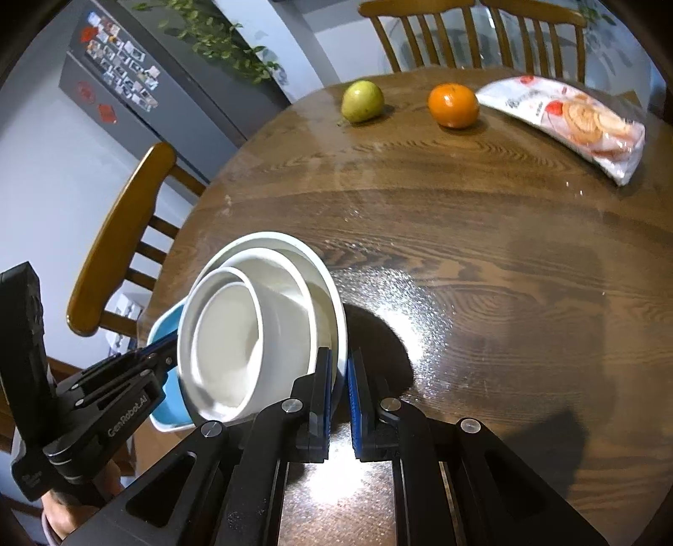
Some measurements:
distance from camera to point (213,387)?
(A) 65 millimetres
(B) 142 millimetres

(B) 142 millimetres

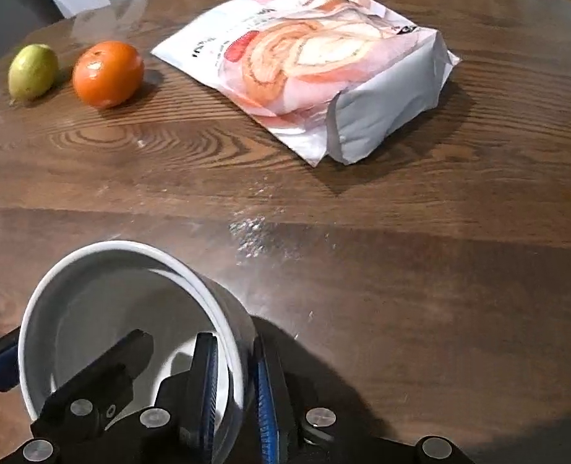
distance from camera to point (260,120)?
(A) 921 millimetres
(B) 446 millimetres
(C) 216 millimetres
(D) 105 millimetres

(C) 216 millimetres

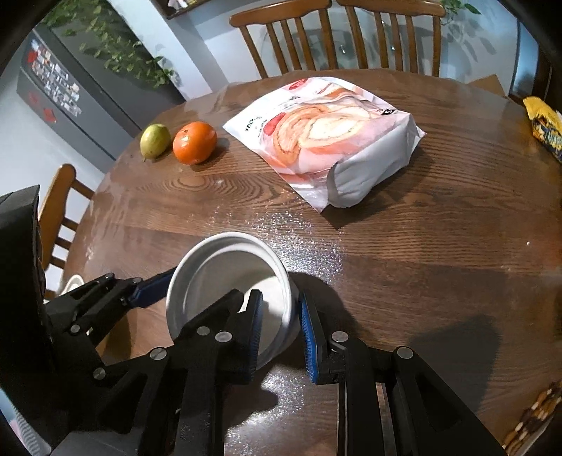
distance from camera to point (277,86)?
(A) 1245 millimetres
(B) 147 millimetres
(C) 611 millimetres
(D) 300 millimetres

(D) 300 millimetres

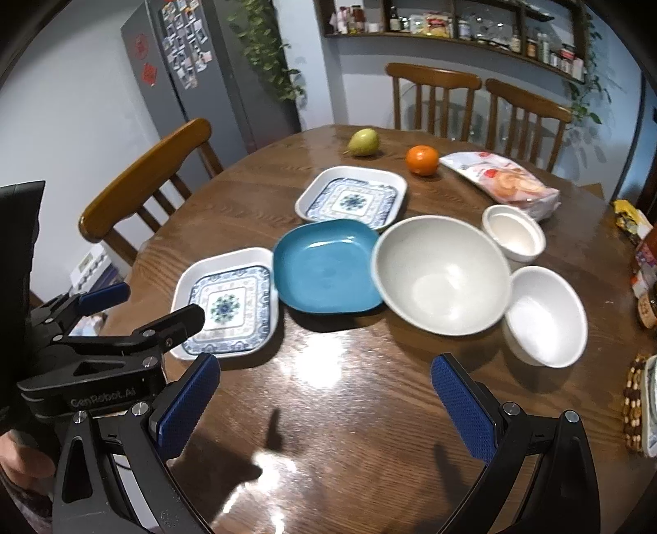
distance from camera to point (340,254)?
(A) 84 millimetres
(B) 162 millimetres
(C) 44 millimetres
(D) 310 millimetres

(D) 310 millimetres

